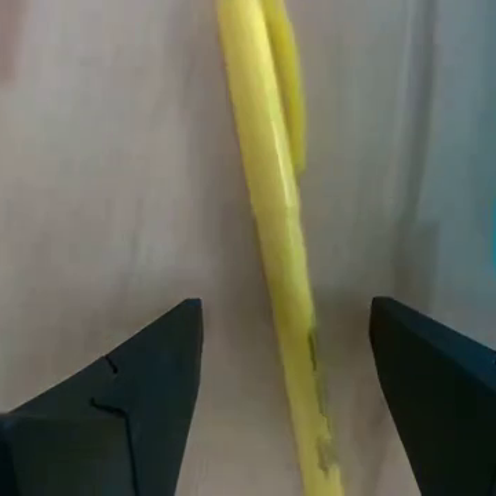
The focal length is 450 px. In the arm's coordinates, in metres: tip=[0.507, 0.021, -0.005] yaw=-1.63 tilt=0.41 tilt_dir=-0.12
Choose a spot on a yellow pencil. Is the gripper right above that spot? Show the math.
Yellow pencil: pixel (277, 236)
Going straight down, the gripper lands at: (297, 324)
Offset right in the image: about -0.005 m
Offset up in the image: about 0.021 m
Image right, in the arm's axes = (cos(yaw), sin(yaw)) = (cos(-1.63), sin(-1.63)) = (-0.059, -0.998)
Image up, in the arm's axes = (-sin(yaw), cos(yaw)) = (0.998, -0.059)
Move = offset right * image right + offset up * image up = -0.005 * (-0.059, -0.998) + 0.021 * (0.998, -0.059) = (0.021, 0.004) m
Target = tip + move = (0.507, 0.021) + (0.021, 0.004) = (0.528, 0.025) m
Distance to move = sqrt(0.021^2 + 0.004^2) = 0.021 m
Lined up (within 0.02 m)? 0.021 >= 0.02, so no
